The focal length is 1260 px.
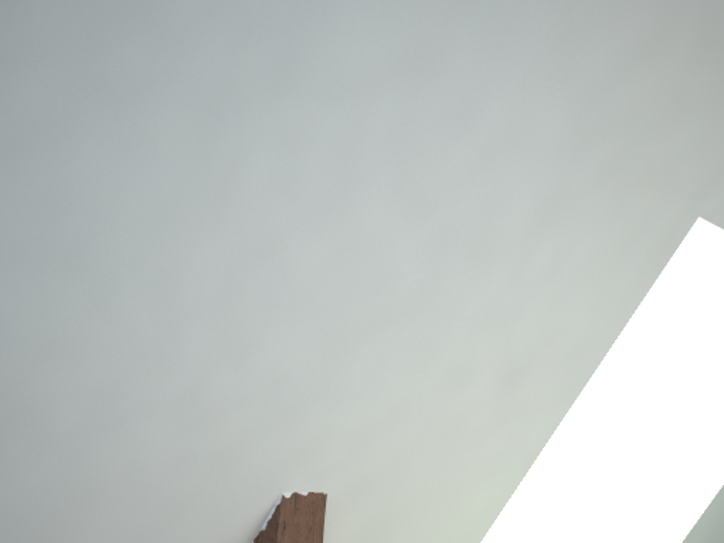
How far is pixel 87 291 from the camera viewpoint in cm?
208

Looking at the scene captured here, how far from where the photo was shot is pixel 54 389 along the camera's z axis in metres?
2.15

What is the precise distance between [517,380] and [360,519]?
53 cm

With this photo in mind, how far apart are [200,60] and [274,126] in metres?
0.21

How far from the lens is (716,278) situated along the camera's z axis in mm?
4019

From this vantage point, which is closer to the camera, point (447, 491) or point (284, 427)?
point (284, 427)

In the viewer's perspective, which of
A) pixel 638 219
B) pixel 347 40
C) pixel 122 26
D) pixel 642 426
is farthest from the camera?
pixel 642 426

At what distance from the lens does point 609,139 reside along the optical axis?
2.82 metres

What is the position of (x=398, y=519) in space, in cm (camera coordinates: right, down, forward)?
(9, 63, 314)

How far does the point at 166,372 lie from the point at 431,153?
653 mm

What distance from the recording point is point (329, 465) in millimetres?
2807

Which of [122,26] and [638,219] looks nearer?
[122,26]

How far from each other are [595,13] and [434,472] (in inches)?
47.8

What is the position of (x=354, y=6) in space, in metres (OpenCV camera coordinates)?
(-0.01, -0.43, 2.12)

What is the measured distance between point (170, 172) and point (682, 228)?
1660 mm

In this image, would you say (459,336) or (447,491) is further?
(447,491)

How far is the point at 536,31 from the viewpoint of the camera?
245 centimetres

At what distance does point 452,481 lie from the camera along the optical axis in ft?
10.5

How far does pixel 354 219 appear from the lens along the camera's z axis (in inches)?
94.7

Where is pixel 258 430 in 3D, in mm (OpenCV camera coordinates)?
(-211, 325, 2571)

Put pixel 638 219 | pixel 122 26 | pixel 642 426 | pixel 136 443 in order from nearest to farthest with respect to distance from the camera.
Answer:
pixel 122 26
pixel 136 443
pixel 638 219
pixel 642 426

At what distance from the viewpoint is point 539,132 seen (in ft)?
8.63

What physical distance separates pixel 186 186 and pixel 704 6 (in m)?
1.31
